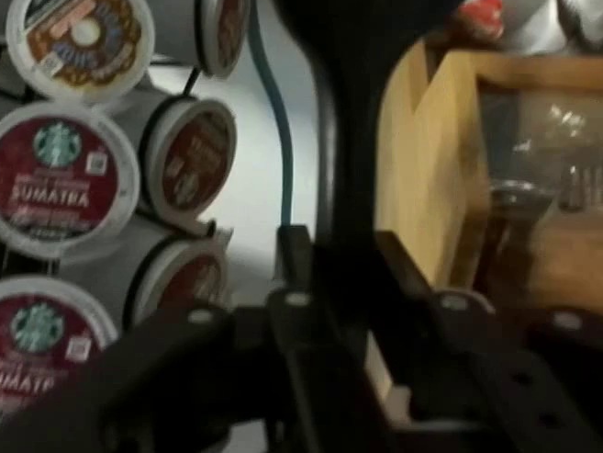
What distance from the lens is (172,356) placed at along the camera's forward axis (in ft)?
0.351

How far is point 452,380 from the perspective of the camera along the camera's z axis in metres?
0.110

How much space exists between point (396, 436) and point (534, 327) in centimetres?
4.5

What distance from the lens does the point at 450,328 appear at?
122 mm

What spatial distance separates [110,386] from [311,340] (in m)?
0.033

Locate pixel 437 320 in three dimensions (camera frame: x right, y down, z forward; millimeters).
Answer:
(24, 17, 125)

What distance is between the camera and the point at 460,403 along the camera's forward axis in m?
0.108

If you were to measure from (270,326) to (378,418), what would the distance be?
37 mm

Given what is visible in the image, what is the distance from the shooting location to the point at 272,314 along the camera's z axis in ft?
0.412

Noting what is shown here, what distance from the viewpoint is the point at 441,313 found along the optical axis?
12.7cm

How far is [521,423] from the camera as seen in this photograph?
93 mm

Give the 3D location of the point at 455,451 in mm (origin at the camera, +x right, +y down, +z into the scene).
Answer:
(20, 30, 96)

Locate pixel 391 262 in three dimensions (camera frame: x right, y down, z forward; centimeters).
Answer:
(1.9, 0.8, 15.0)

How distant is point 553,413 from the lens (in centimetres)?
9.6

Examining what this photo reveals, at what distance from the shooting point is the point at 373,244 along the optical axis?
160mm
